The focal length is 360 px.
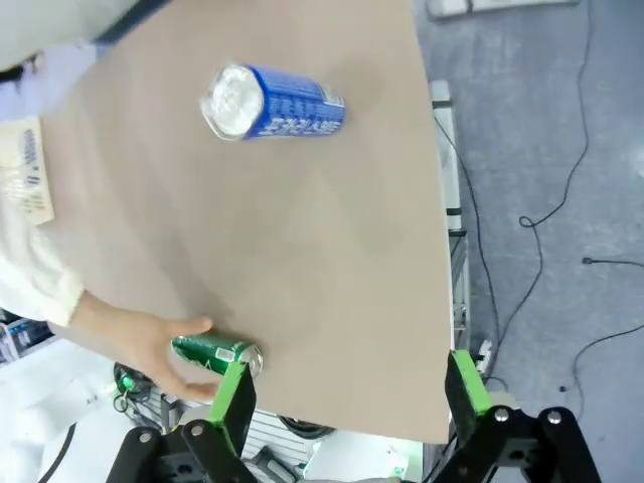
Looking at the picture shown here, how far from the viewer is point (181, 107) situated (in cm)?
42.1

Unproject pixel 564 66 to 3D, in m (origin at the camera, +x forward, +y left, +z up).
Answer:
(0.847, -0.764, 0.566)

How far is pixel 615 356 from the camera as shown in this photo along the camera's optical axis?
3.192ft

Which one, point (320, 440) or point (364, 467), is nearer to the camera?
point (364, 467)

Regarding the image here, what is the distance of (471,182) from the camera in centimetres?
110.5

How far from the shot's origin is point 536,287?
1077mm

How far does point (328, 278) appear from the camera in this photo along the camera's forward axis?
0.390 metres

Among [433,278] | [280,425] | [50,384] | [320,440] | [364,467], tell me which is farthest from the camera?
[50,384]

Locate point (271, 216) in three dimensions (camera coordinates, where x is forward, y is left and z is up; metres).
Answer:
(0.402, 0.055, 0.035)

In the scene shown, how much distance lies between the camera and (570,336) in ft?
3.449

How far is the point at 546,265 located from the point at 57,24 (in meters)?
1.400

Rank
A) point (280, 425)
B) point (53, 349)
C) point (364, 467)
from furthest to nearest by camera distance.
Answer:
point (53, 349), point (280, 425), point (364, 467)

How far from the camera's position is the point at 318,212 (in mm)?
373

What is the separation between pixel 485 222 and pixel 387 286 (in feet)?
2.963

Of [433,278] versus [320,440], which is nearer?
[433,278]

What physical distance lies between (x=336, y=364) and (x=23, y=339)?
380.8cm

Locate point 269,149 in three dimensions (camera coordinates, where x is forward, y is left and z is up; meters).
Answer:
(0.379, 0.055, 0.107)

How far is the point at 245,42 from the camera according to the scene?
1.166 ft

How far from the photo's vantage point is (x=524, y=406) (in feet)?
3.908

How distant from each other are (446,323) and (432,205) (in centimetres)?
12.0

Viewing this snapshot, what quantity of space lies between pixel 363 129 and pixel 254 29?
0.572ft

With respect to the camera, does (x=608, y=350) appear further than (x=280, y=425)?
Yes

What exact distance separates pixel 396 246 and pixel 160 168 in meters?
0.341
